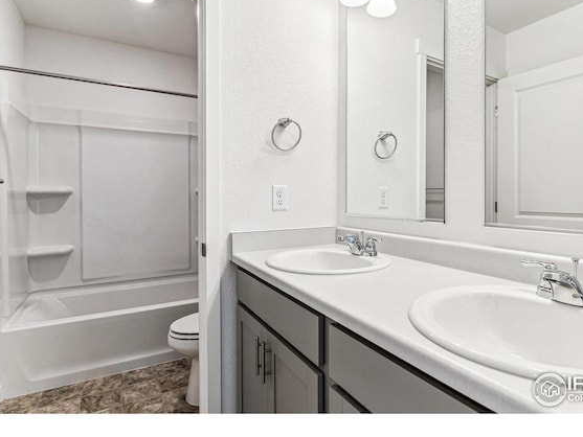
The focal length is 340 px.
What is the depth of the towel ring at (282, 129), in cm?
150.9
